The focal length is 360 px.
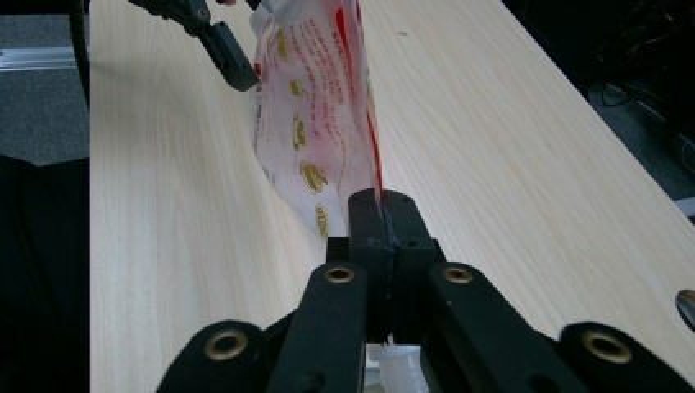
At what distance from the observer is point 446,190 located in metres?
0.368

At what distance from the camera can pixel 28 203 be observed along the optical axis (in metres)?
0.350

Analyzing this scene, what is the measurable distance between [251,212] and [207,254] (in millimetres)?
52

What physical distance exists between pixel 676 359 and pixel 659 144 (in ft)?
5.134

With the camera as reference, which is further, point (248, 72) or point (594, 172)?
point (594, 172)

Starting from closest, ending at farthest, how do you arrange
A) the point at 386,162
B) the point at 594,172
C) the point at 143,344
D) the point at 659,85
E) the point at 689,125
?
the point at 143,344, the point at 386,162, the point at 594,172, the point at 689,125, the point at 659,85

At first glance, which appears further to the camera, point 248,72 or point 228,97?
point 228,97

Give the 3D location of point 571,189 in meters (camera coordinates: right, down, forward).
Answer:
(0.253, -0.008, 0.400)

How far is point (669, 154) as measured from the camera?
144.4 cm

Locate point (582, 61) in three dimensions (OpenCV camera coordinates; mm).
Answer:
(932, -533, 1398)

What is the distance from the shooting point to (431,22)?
0.521 m

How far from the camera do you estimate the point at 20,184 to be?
1.179 feet

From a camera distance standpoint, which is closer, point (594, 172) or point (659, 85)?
point (594, 172)

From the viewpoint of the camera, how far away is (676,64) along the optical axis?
147.7 centimetres

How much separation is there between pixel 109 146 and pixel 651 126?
1949 mm

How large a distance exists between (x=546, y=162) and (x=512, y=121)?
6.5cm

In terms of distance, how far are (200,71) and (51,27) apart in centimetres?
119.2

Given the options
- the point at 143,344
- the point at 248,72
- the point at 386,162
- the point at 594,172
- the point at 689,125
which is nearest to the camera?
the point at 248,72

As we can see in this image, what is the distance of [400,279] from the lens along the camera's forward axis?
0.263ft

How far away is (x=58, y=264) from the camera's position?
33.8 cm

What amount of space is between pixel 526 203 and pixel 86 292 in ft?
1.482

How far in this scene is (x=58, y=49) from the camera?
1.109 metres

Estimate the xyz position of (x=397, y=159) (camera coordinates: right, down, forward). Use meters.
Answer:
(0.053, -0.038, 0.378)
